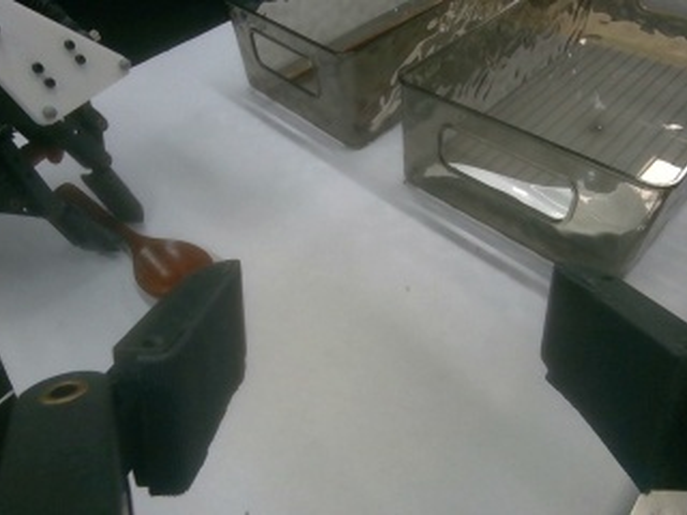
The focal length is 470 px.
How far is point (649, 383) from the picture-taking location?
7.0 cm

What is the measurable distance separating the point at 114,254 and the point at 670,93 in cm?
42.0

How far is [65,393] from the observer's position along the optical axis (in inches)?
2.61

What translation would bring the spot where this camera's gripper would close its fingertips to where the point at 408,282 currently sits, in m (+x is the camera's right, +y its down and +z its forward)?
(0.027, 0.008, 0.157)

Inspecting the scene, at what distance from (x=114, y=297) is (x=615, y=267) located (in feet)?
0.937

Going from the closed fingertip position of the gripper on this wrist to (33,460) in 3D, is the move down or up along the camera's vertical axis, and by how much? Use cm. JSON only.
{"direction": "down", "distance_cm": 1.7}

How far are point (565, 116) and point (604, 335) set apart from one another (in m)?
0.314

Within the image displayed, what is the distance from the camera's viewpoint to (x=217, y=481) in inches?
8.35

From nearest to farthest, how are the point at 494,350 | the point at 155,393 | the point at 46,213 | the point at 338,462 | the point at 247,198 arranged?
the point at 155,393 < the point at 338,462 < the point at 494,350 < the point at 46,213 < the point at 247,198

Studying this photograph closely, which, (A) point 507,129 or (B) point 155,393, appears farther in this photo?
(A) point 507,129

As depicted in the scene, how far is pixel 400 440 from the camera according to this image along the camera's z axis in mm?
213

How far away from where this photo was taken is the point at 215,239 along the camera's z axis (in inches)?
12.22

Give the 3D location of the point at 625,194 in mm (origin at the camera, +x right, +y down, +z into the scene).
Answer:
(125, -28, 204)

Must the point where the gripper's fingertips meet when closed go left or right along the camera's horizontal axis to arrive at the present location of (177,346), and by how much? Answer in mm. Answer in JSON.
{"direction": "left", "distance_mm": 36}

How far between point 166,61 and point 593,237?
1.421ft

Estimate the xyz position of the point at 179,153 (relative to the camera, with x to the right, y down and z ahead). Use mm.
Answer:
(-131, -83, 375)

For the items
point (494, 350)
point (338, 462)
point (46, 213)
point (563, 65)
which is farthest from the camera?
point (563, 65)

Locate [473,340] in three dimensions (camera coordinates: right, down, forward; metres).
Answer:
(0.067, 0.043, 0.241)

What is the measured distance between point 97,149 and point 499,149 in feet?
0.790

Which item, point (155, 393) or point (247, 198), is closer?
point (155, 393)

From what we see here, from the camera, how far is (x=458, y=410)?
0.219 metres

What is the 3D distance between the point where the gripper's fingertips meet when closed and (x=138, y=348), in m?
0.060

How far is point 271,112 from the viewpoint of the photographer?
396mm

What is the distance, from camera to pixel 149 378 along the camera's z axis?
67mm

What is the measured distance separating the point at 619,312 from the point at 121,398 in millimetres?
79

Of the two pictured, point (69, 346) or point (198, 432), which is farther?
point (69, 346)

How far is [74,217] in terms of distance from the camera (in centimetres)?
28.4
